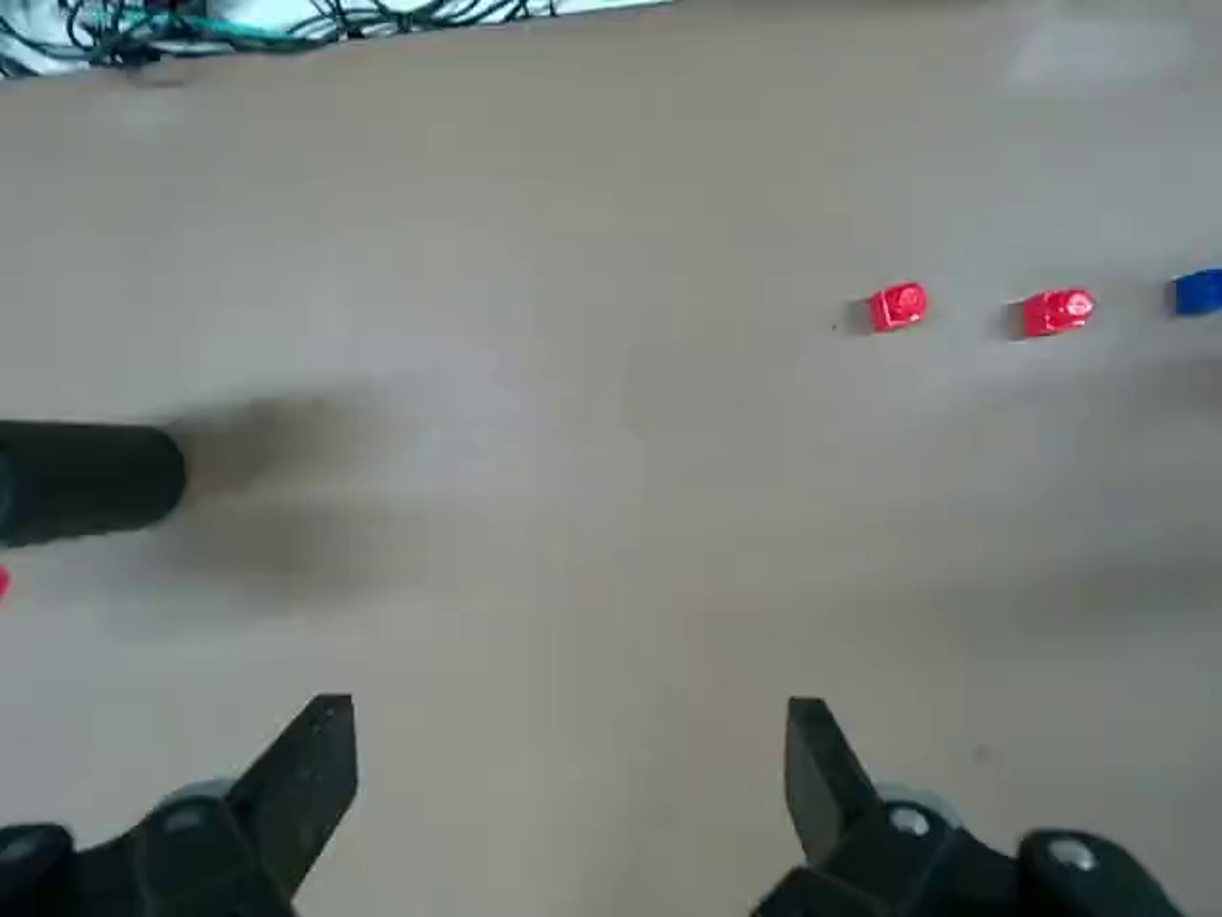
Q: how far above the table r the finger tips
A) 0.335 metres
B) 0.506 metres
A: B) 0.506 metres
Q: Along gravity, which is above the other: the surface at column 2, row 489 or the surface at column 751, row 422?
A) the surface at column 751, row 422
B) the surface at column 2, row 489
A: B) the surface at column 2, row 489
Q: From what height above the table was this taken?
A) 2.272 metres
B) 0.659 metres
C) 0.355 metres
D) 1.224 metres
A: B) 0.659 metres
